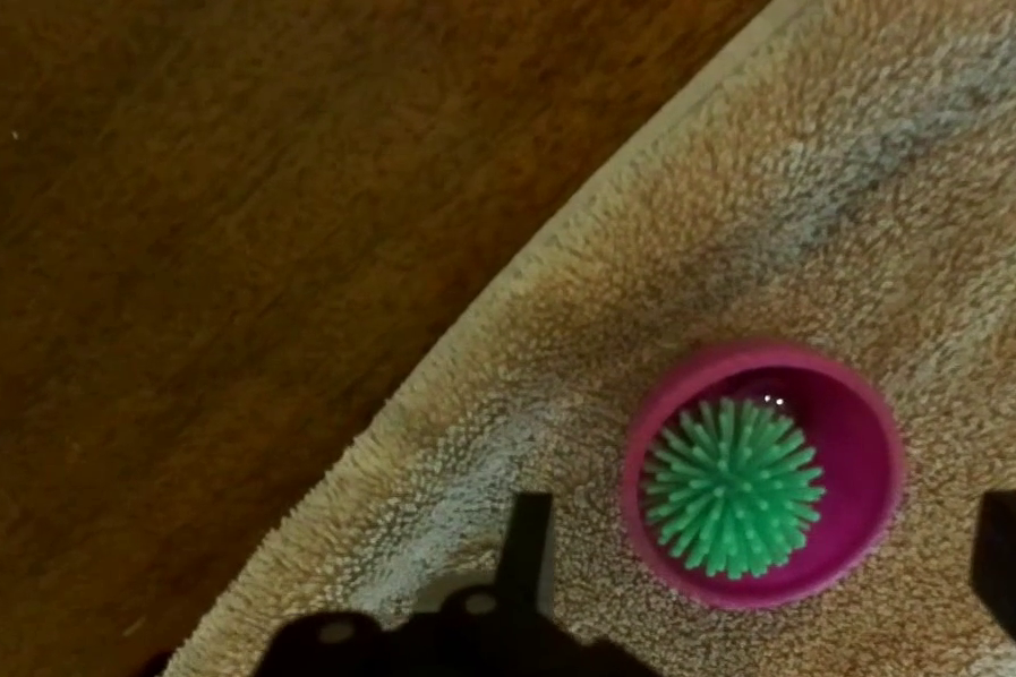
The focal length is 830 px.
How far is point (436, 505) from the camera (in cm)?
19.0
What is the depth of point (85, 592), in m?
0.211
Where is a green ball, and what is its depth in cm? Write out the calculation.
Location: (736, 489)
Endpoints: (692, 570), (774, 407)
Apparent size = √((774 - 692)² + (570 - 407)²) = 182 px
Actual size ≈ 3.8 cm
Distance = focal length × actual size / apparent size = 830 × 3.8 / 182 = 17.3 cm
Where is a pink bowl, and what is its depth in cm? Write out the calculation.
Location: (859, 482)
Endpoints: (621, 476), (903, 476)
Apparent size = 903 - 621 = 282 px
Actual size ≈ 5.9 cm
Distance = focal length × actual size / apparent size = 830 × 5.9 / 282 = 17.4 cm
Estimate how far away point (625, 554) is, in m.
0.214
